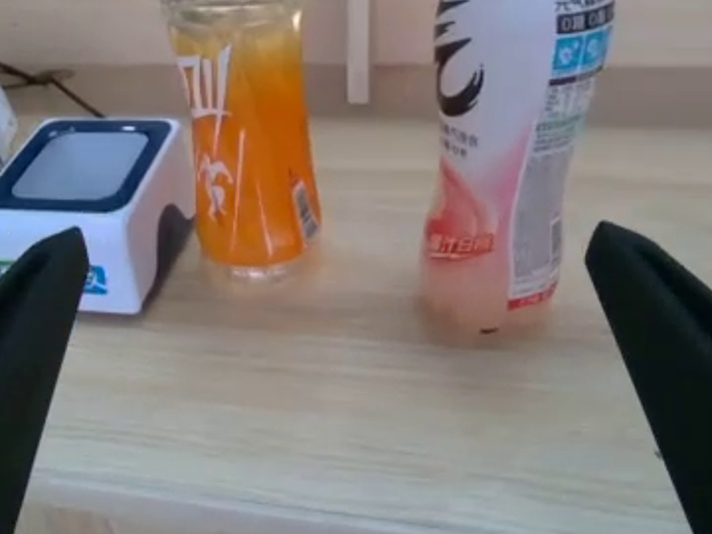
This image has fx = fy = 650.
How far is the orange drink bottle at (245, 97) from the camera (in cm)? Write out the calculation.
Real span ≈ 5.5 cm
Edge pixels: (188, 100), (304, 94)
Span in pixels = √((304 − 188)² + (100 − 94)²) = 116 px
Depth = focal length × real span / span in pixels = 650 × 5.5 / 116 = 30.8 cm
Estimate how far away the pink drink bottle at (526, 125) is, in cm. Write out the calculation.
Real span ≈ 5.5 cm
Edge pixels: (439, 121), (581, 128)
Span in pixels = √((581 − 439)² + (128 − 121)²) = 142 px
Depth = focal length × real span / span in pixels = 650 × 5.5 / 142 = 25.2 cm
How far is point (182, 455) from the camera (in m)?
0.286
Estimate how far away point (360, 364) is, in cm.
31.9
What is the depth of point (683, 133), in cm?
48.1
